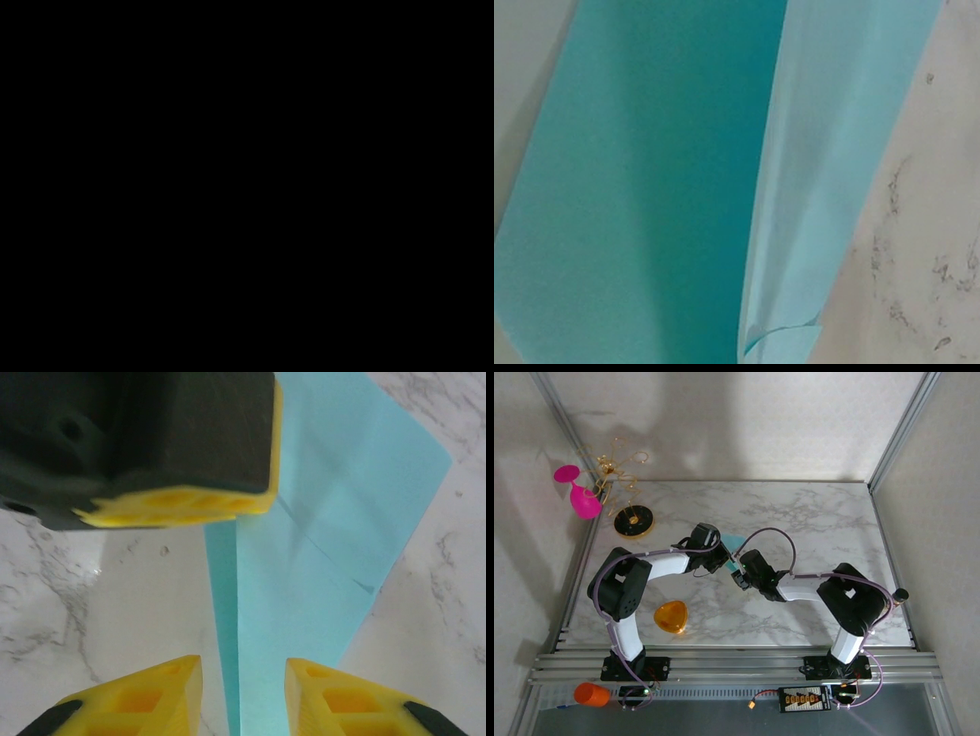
distance camera to the thin teal-cyan paper sheet near (632, 155) (centimetres) ... 10.0
Euclidean distance the thin teal-cyan paper sheet near (632, 155) to pixel (537, 99) (centimetres) ... 2.0
pixel (537, 99) distance to camera (centimetres) ... 8.7
pixel (776, 196) to pixel (497, 337) straight line (centimetres) ... 6.6
pixel (615, 86) camera distance (centimetres) ... 9.4
